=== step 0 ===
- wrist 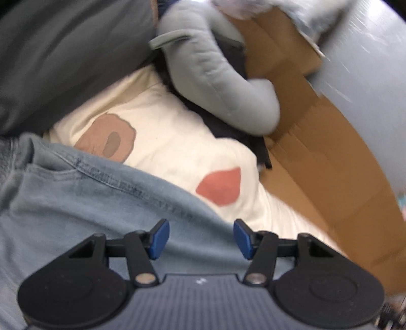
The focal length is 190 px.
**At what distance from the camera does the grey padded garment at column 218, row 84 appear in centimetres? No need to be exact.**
21

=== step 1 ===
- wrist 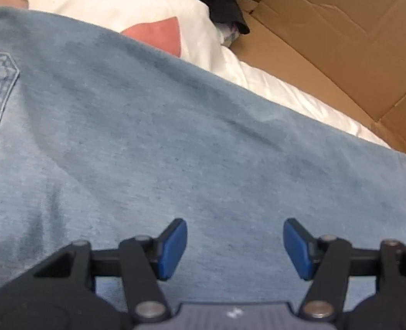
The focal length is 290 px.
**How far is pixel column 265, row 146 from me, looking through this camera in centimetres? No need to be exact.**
27

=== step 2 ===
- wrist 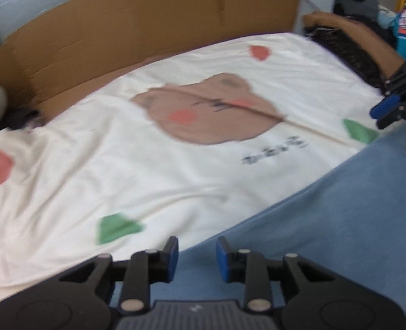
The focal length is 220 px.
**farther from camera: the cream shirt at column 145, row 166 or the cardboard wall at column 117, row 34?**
cardboard wall

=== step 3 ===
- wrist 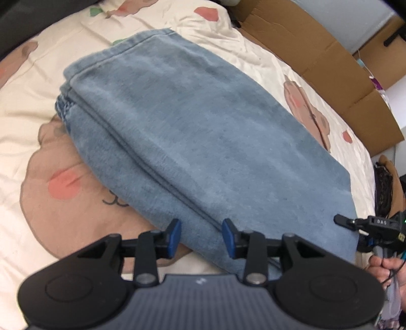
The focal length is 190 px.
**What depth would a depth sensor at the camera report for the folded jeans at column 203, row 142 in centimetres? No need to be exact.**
20

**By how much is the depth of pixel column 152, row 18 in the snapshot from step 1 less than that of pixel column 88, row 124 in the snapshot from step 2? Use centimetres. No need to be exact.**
5

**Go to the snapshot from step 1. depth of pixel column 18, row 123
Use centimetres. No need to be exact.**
18

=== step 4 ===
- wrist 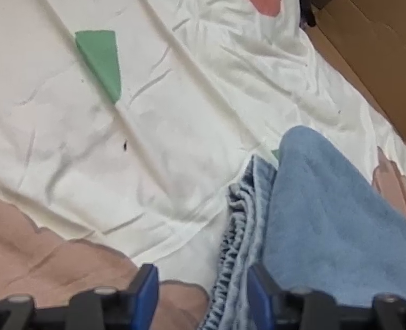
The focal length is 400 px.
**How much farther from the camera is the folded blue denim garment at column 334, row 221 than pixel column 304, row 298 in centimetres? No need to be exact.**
18

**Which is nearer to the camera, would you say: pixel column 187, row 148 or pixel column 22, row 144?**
pixel column 22, row 144

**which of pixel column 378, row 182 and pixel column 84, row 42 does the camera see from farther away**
pixel column 378, row 182

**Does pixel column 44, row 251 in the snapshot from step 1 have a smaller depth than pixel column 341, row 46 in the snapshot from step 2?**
yes

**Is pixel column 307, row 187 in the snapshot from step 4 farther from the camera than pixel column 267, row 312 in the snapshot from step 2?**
yes

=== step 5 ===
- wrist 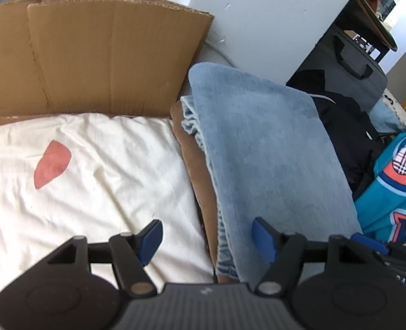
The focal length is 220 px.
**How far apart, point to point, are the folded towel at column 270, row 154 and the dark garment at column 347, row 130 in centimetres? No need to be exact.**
40

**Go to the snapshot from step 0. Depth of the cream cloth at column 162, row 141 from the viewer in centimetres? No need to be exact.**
23

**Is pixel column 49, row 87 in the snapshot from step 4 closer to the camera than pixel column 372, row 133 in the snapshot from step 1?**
yes

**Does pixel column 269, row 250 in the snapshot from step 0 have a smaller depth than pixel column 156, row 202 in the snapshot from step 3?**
yes

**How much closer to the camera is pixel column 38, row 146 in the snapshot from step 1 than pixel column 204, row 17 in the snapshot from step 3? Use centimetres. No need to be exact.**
16

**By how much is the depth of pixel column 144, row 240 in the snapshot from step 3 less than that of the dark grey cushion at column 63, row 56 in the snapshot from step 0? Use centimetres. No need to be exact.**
4

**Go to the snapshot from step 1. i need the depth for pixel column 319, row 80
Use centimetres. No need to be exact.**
44

